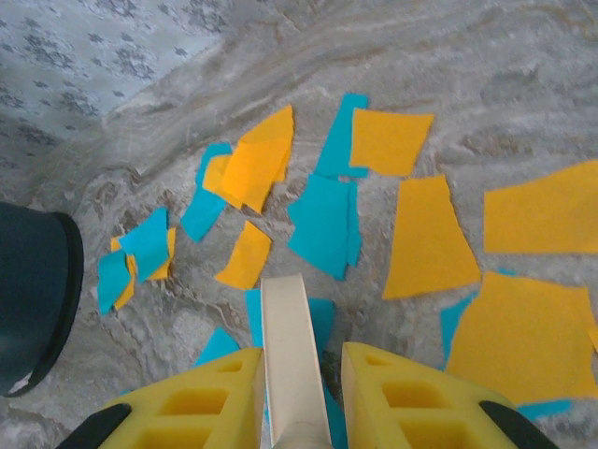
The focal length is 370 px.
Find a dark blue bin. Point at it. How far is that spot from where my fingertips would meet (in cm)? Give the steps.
Where the fingertips would meet: at (304, 363), depth ~ 9.3 cm
Dark blue bin: at (40, 242), depth ~ 40.9 cm
Ahead = object depth - fingertip depth = 40.9 - 9.3 = 31.6 cm
Right of the fingertips ~ -29.5 cm
Down from the fingertips ~ -1.5 cm
Straight-line distance = sqrt(ahead**2 + right**2 + down**2) = sqrt(31.6**2 + (-29.5)**2 + (-1.5)**2) = 43.3 cm
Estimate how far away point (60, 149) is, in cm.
55.3
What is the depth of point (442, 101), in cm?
24.2
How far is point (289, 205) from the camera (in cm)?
28.9
